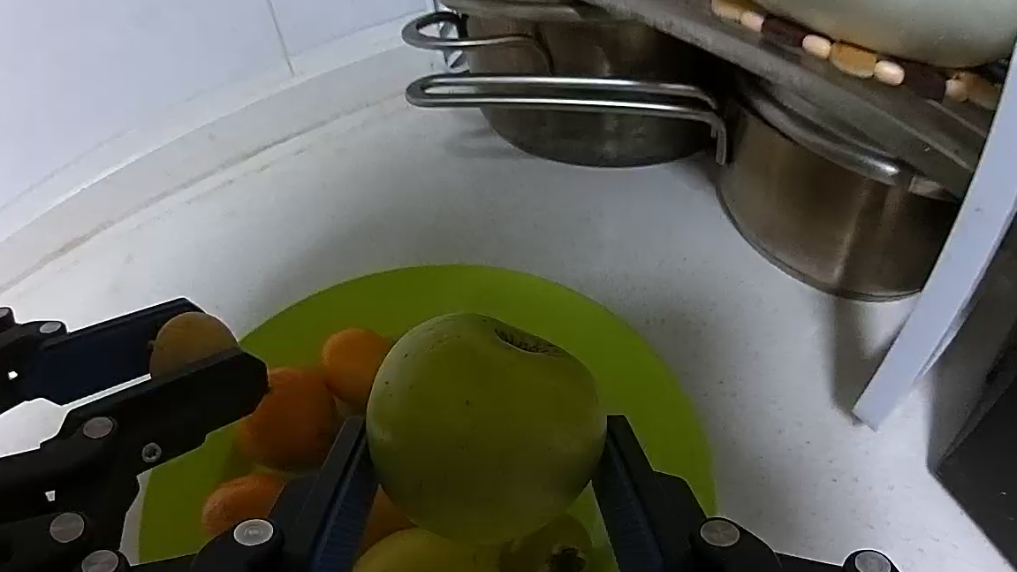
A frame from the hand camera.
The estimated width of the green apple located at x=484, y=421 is 4.7 centimeters.
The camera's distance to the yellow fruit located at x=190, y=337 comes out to 13.2 centimeters.
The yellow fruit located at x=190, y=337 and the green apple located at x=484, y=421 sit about 8.8 centimeters from each other.
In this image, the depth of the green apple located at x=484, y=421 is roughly 9.5 centimeters.
